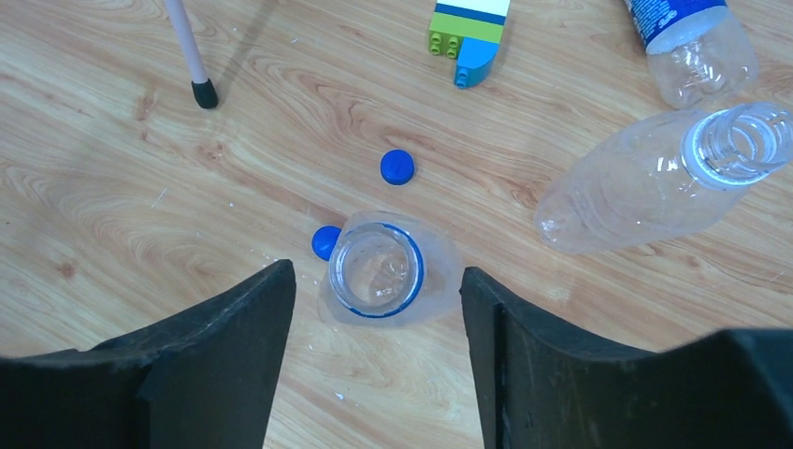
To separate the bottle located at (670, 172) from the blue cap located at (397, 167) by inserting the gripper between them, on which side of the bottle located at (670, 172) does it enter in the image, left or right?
left
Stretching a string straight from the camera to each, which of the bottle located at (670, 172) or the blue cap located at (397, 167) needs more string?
the blue cap
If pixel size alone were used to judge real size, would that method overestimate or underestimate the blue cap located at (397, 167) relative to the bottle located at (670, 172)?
underestimate
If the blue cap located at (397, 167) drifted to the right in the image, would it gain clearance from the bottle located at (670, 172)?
no
